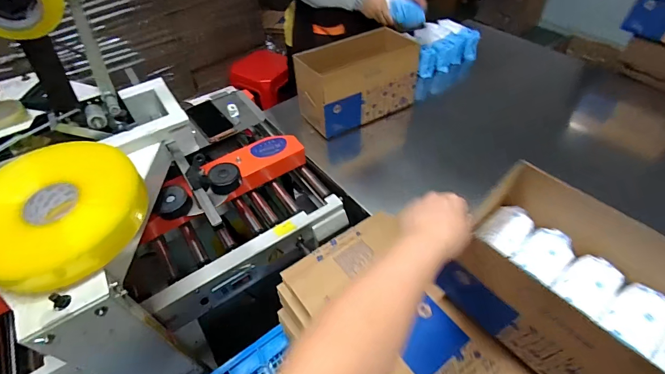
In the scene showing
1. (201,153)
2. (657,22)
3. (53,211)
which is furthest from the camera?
(657,22)

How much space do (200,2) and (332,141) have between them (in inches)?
46.02

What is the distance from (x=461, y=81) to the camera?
1.31 metres

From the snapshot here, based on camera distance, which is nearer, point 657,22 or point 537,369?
point 537,369

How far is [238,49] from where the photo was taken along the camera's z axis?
6.212 feet

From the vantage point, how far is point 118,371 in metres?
0.69

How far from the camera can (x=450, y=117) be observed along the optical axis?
142.6cm

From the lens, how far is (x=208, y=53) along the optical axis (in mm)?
1807

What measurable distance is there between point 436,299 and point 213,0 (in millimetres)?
1727

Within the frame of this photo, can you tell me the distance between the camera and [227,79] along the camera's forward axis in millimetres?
1936

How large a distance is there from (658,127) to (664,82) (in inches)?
6.88

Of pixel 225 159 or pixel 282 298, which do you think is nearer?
pixel 282 298

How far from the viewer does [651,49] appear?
1108mm

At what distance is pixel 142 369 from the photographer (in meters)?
0.74

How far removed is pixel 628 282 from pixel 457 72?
3.162 ft

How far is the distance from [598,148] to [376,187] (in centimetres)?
105.1

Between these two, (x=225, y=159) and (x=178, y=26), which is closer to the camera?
(x=225, y=159)

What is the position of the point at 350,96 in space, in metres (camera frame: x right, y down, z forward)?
(0.051, -0.253, 0.957)

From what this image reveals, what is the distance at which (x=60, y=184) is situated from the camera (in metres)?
0.60

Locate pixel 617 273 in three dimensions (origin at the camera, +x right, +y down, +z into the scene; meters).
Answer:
(0.410, 0.125, 0.495)

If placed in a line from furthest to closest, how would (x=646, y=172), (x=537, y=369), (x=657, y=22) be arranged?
(x=646, y=172), (x=657, y=22), (x=537, y=369)

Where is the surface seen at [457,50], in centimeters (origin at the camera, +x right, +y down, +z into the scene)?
(44.2, -48.3, 121.3)

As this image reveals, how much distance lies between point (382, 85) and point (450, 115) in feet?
1.83
